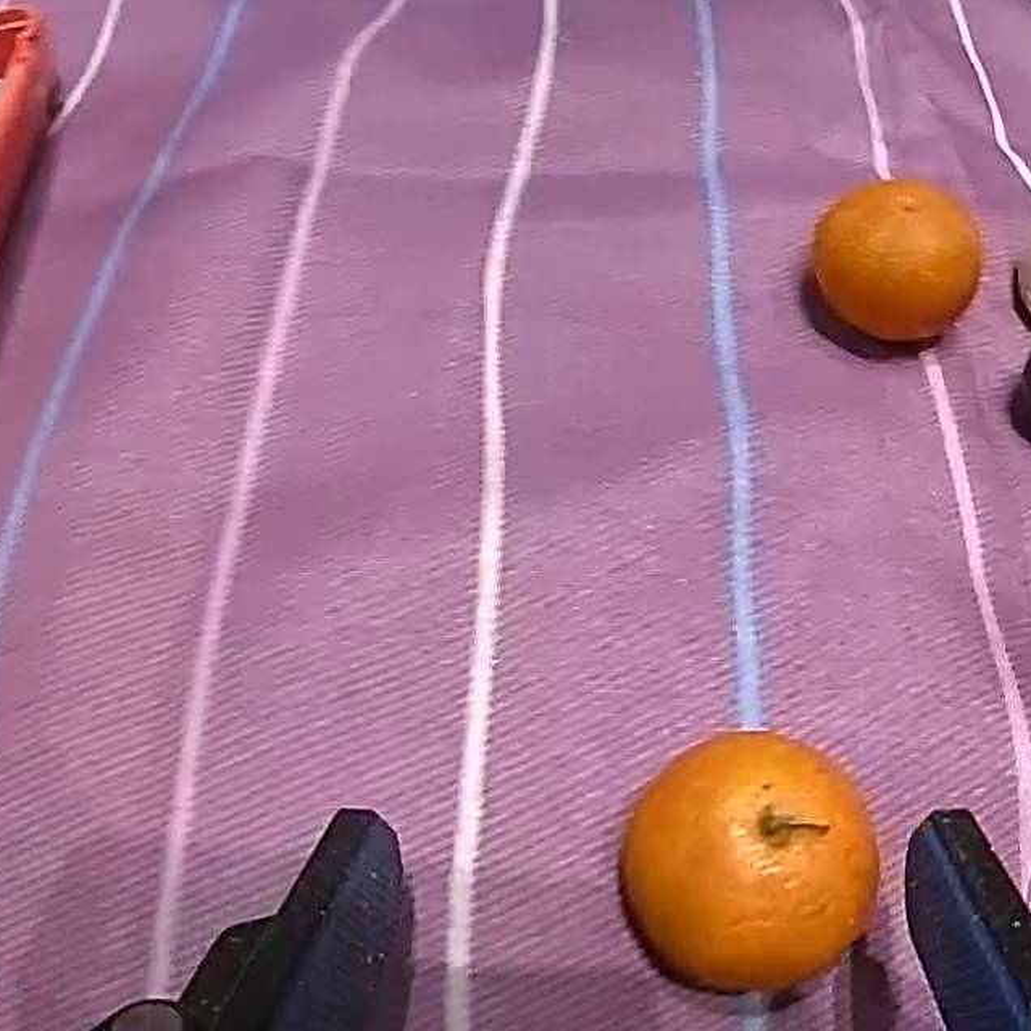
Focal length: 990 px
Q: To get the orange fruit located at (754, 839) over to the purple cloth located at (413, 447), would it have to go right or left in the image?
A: left
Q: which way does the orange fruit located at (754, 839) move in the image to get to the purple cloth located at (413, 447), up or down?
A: up
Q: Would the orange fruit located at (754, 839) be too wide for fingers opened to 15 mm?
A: yes
